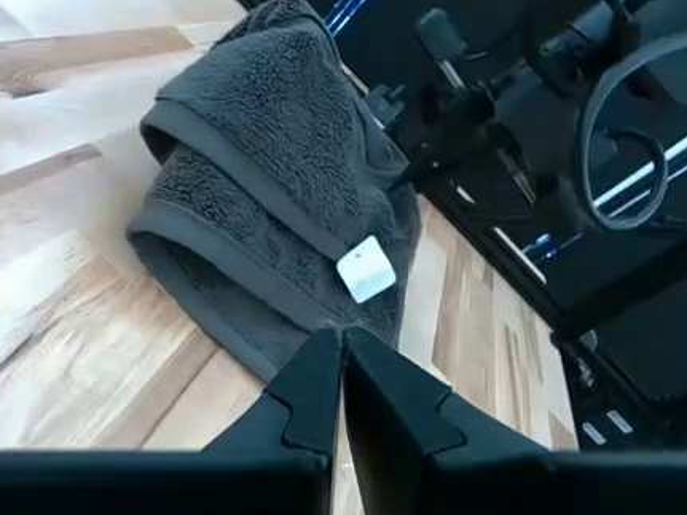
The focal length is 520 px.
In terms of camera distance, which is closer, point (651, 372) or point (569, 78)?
point (569, 78)

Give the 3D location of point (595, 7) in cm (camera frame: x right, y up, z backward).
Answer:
(15.3, 15.4, -33.2)

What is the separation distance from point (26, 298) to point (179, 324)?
8.3 cm

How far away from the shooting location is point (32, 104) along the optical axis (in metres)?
0.31

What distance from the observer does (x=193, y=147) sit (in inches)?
10.54

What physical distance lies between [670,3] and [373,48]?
1212 mm

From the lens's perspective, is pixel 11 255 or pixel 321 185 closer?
pixel 11 255

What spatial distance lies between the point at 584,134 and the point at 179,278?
0.26 m

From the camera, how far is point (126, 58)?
42.0cm

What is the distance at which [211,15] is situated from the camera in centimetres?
61.3

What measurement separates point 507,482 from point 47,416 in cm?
22.1

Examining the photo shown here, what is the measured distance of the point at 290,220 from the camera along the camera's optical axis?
30.5 cm

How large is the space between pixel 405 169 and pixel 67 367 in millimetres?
269

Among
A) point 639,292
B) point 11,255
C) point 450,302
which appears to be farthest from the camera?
point 639,292

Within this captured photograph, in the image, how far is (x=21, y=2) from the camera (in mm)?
363

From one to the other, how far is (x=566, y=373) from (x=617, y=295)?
0.14 meters

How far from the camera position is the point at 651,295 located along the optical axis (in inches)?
29.25

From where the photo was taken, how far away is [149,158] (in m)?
0.36

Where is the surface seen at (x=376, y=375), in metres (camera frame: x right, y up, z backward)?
(0.005, -0.018, -0.081)

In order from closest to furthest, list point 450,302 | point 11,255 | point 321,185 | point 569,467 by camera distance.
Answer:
point 569,467 < point 11,255 < point 321,185 < point 450,302

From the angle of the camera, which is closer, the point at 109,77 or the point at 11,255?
the point at 11,255

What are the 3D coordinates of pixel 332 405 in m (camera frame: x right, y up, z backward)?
(-0.002, -0.020, -0.070)

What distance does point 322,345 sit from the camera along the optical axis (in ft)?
0.31
